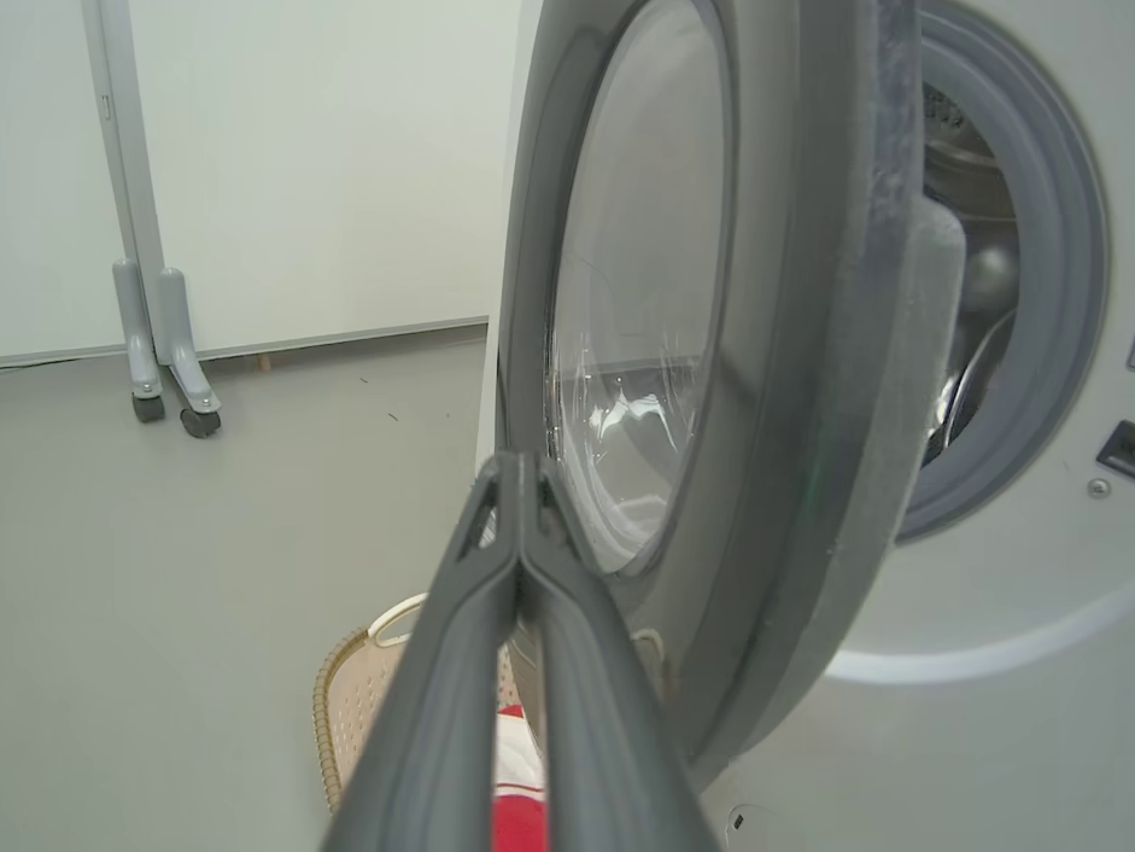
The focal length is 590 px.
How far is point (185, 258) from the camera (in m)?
1.103
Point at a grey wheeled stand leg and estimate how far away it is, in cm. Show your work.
Pixel: (124, 270)
Edges: (126, 259), (151, 421)
Apparent size = √((151 - 126)² + (421 - 259)²) = 164 px
Real size ≈ 31.1 cm
Distance from the camera = focal length · real size / apparent size = 590 · 31.1 / 164 = 111.9 cm
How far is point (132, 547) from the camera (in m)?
0.813
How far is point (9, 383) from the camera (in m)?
1.274
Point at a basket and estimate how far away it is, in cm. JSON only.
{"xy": [366, 657], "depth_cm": 51.1}
